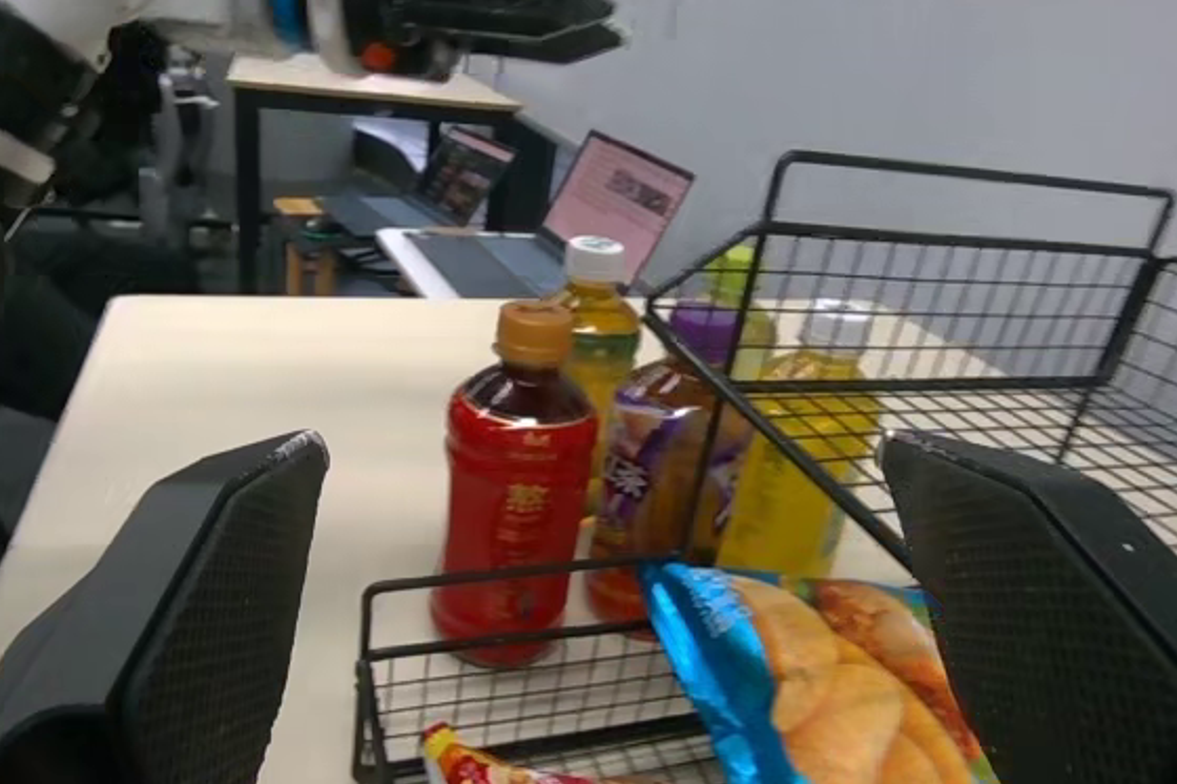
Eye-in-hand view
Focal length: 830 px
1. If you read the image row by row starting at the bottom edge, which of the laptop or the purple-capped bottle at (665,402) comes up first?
the purple-capped bottle
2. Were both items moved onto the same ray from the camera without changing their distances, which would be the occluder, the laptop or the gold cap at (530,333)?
the gold cap
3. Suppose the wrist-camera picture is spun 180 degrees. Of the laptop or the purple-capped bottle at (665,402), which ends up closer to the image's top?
the purple-capped bottle
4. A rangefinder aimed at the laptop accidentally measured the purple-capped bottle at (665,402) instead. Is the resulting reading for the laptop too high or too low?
too low
